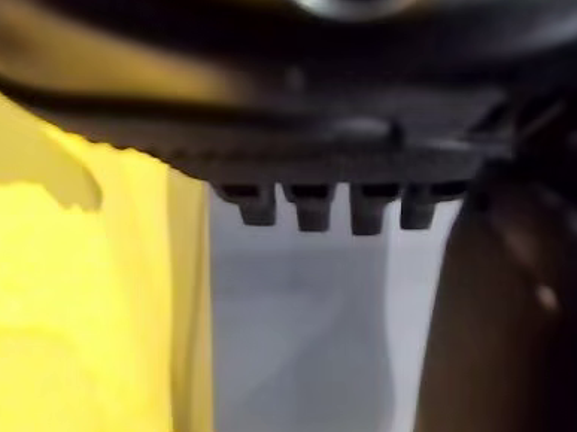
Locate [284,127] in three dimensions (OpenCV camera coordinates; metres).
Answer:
(0.000, -0.011, 0.058)

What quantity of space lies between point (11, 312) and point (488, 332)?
0.08m

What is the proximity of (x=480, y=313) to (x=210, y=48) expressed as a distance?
46 mm

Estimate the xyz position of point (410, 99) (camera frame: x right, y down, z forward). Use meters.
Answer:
(0.015, -0.014, 0.053)

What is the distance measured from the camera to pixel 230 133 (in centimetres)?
6.1

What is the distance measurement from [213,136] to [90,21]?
1.8 centimetres

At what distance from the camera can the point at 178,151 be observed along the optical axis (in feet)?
0.23

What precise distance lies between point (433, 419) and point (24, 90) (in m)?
0.07

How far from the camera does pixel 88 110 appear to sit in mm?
60

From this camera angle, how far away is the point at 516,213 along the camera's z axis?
2.05 inches

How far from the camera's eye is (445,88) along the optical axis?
5.1cm

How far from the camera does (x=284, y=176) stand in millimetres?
81

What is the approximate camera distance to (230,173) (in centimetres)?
8.2

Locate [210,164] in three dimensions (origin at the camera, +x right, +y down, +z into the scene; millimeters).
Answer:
(-13, -8, 77)

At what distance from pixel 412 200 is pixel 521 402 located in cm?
5.9

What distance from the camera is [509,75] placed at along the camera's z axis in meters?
0.05

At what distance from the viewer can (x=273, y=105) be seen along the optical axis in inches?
2.17
